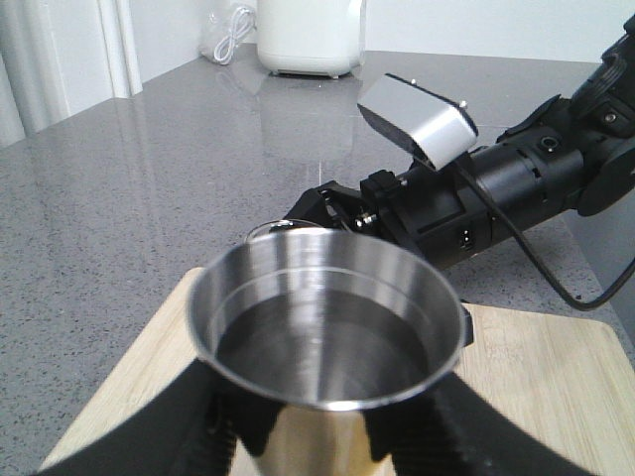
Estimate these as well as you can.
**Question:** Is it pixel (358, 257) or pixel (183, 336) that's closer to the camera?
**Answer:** pixel (358, 257)

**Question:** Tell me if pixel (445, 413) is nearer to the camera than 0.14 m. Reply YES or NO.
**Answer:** YES.

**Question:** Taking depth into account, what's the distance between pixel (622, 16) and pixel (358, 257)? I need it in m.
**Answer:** 1.293

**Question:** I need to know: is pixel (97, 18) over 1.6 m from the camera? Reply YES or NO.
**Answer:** NO.

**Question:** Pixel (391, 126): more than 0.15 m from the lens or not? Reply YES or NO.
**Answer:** YES.

